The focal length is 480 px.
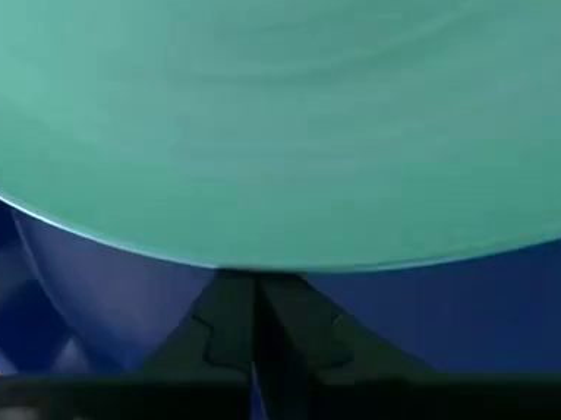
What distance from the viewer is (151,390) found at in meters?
0.033

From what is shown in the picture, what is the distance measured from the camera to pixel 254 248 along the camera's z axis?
10.0 centimetres

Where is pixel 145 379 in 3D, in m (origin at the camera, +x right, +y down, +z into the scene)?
(-0.010, 0.012, 0.034)

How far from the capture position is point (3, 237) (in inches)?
5.43

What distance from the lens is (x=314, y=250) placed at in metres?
0.099

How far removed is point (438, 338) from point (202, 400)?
0.100m

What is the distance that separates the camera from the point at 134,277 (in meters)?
0.138

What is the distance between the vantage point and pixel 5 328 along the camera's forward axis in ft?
0.451

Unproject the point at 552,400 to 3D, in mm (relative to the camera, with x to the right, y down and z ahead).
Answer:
(19, 14, 38)

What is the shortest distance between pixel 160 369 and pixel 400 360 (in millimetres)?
30

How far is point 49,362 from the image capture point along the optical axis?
5.72 inches

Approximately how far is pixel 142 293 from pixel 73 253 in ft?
0.081

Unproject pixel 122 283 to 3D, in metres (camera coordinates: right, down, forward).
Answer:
(-0.048, 0.022, 0.140)

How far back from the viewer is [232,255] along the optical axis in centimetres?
9.9

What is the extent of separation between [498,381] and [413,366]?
2.7 cm

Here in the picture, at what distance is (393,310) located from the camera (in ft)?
0.404
